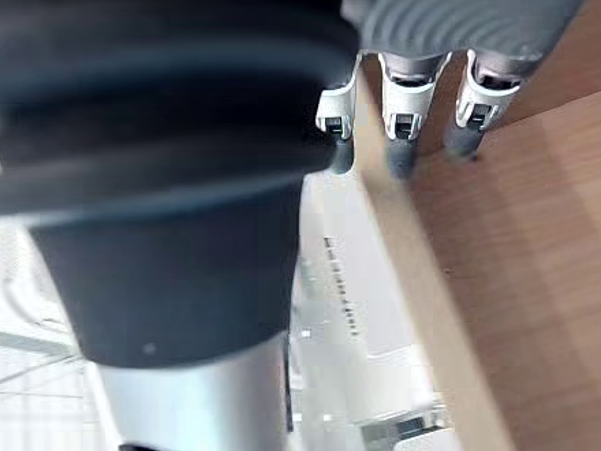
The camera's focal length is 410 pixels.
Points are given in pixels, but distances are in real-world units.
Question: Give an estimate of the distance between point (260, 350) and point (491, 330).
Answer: about 35.1 centimeters

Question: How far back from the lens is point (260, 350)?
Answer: about 7.0 centimeters

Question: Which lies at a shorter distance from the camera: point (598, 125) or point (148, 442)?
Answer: point (148, 442)

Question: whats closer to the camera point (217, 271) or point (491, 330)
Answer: point (217, 271)

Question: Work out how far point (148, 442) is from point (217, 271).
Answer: about 3.2 centimeters

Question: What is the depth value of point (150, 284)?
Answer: about 6.1 centimeters

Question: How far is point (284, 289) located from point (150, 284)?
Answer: about 2.2 centimeters

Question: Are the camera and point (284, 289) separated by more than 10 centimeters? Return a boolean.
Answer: false

